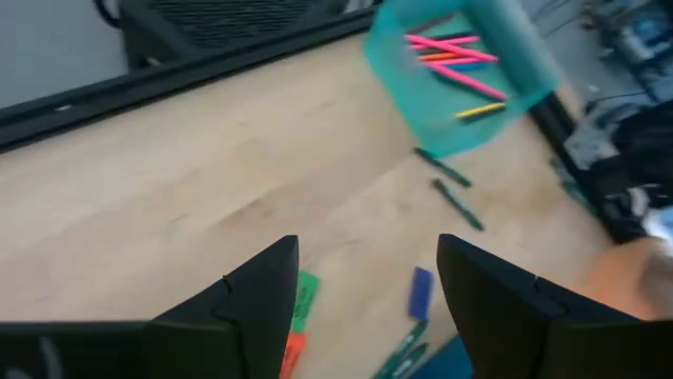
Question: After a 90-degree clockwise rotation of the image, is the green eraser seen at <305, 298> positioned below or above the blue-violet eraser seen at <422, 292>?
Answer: above

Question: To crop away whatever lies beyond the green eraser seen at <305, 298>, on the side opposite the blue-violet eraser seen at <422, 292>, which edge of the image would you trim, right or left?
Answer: left

